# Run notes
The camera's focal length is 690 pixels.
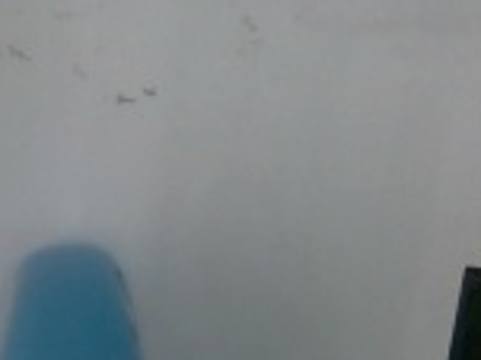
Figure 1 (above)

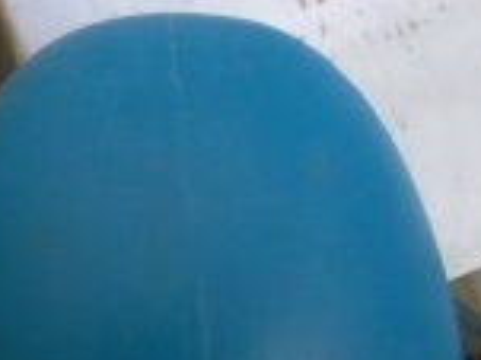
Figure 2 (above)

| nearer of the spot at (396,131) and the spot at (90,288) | spot at (90,288) |
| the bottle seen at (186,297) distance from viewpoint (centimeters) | 7 |
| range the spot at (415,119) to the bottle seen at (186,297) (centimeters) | 49 |
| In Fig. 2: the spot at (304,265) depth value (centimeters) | 7 |
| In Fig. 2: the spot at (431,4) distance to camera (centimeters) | 54 |
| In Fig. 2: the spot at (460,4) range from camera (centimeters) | 54 |
